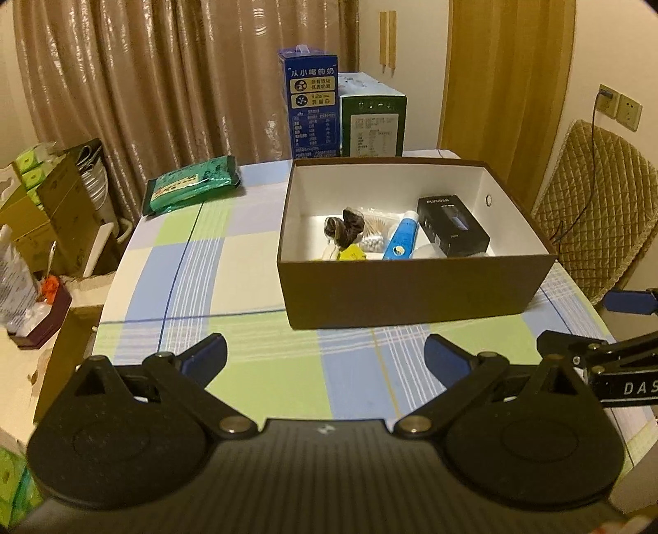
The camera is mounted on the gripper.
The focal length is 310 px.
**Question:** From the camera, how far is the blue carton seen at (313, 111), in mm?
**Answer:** I'd say 502 millimetres.

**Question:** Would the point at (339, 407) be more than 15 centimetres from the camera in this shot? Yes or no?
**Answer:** Yes

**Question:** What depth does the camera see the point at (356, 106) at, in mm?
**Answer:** I'd say 501 millimetres.

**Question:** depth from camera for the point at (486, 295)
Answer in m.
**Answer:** Somewhere near 0.349 metres.

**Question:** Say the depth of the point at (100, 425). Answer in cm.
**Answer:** The point at (100, 425) sits about 4.8 centimetres away.

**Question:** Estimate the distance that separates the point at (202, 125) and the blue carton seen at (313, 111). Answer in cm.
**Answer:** Estimated: 106.9 centimetres.

